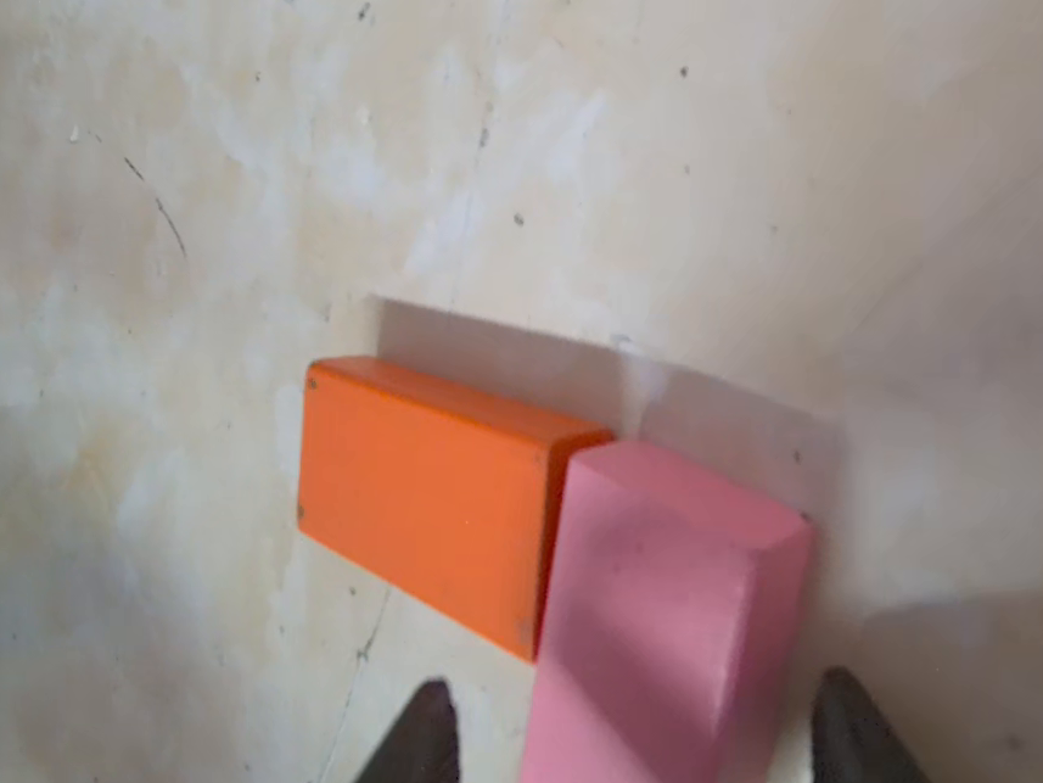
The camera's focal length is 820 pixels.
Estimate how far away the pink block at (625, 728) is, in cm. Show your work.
Real span ≈ 3.0 cm
Opposite edges: (531, 712), (771, 753)
Apparent span = √((771 − 531)² + (753 − 712)²) = 243 px
Distance from the camera = focal length × real span ÷ apparent span = 820 × 3.0 ÷ 243 = 10.1 cm
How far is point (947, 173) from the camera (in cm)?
9.0
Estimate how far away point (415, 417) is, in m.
0.124
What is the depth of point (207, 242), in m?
0.200
